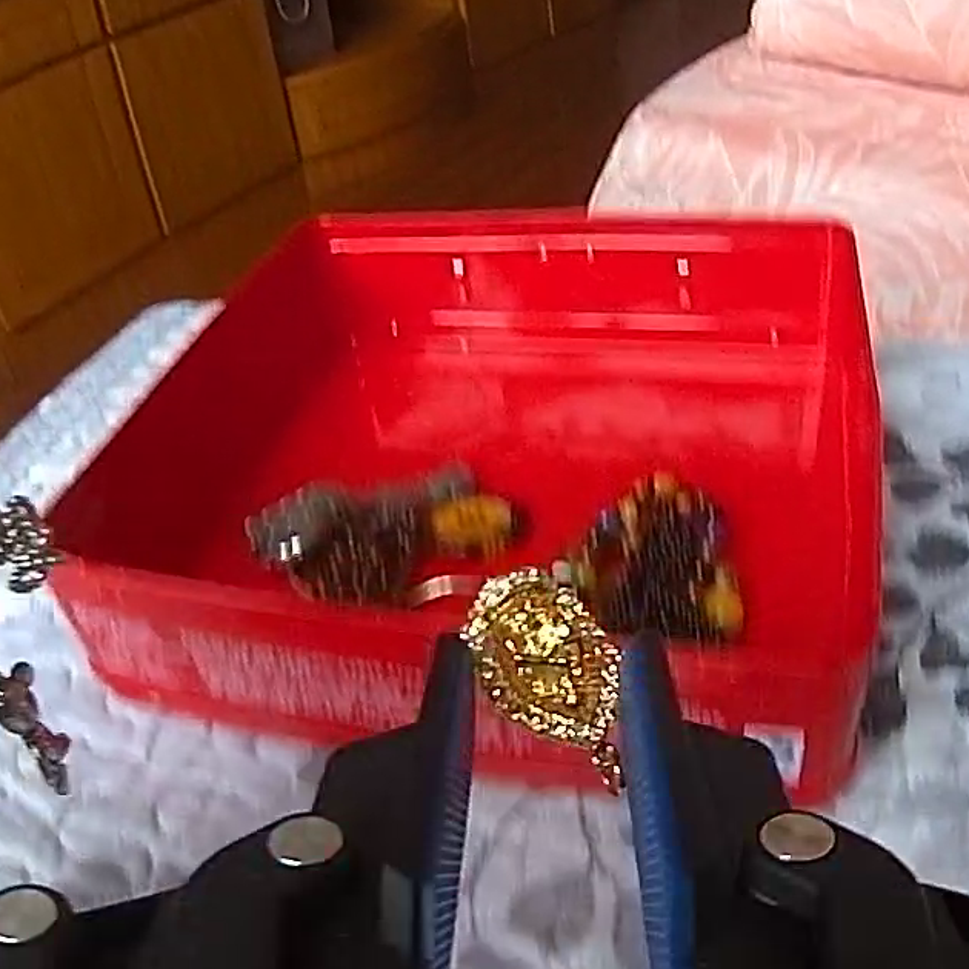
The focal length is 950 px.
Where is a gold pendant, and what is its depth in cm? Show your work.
Position in the image: (539, 651)
Endpoints: (524, 728), (594, 620)
Size in pixels = sqrt((594 - 524)^2 + (728 - 620)^2) = 129 px
Actual size ≈ 1.8 cm
Distance = focal length * actual size / size in pixels = 950 * 1.8 / 129 = 13.3 cm
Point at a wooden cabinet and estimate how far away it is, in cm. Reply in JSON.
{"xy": [177, 96], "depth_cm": 161.8}
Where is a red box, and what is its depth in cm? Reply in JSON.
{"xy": [697, 326], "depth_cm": 41.0}
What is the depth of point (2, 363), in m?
1.52
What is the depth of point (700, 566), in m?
0.29
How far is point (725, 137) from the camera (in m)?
0.78
